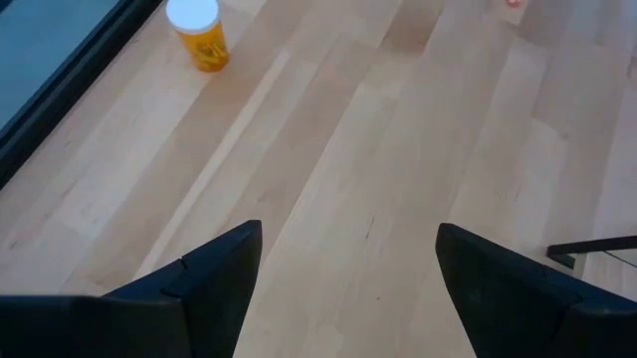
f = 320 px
My fingers vs the white cap at 197,23: how far apart, left to right, in inches? Tell me briefly.
Answer:
Best guess: 4.7 inches to the left.
Which direction, up or down in its own view, must the hand go to point right at the white cap at 197,23? Tell me briefly.
Answer:
Up in the wrist-cam view.
How far back from the lens is the white cap at 197,23, in inches? Tell me briefly.
Answer:
Close to 11.1 inches.
